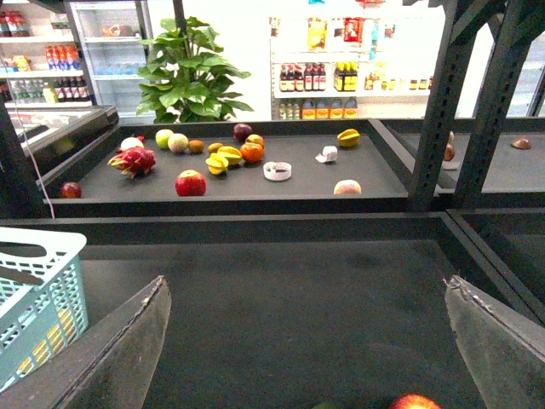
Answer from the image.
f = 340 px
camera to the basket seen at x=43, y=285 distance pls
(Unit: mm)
Approximately 474 mm.
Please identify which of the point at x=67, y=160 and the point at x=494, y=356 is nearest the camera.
The point at x=494, y=356 is the nearer one.
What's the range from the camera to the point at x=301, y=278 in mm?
Maybe 756 mm.
